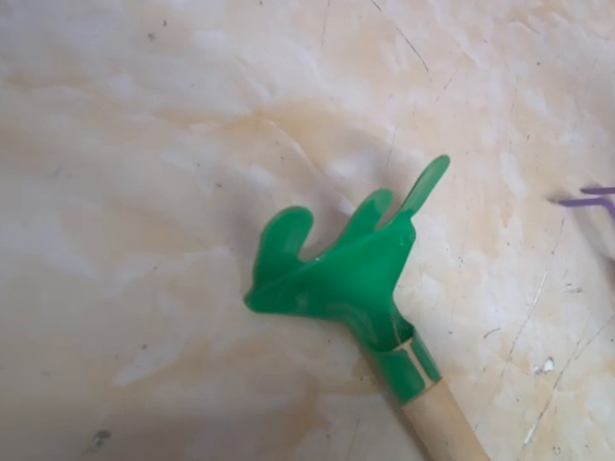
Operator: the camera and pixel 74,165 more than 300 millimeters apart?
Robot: no
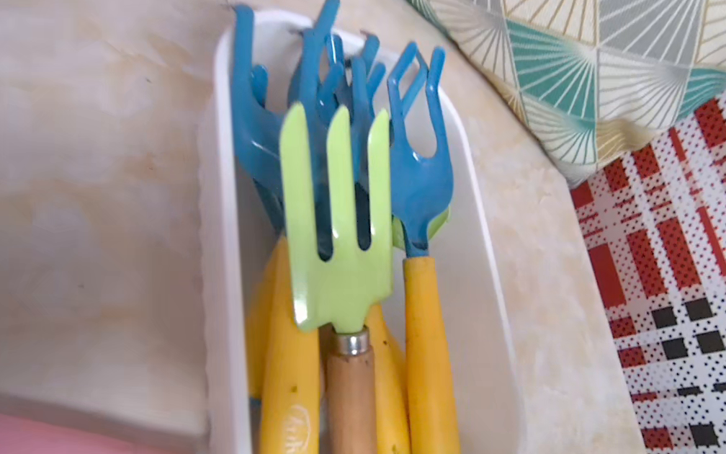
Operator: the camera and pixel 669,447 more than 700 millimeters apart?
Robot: no
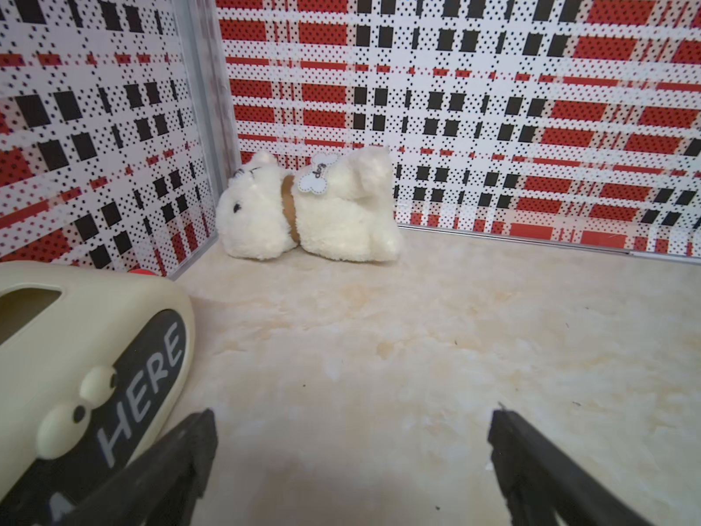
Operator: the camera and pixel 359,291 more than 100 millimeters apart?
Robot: yes
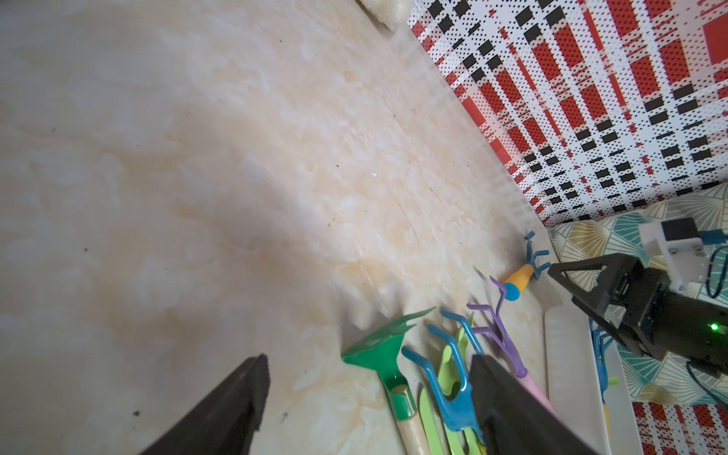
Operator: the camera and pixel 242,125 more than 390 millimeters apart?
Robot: no
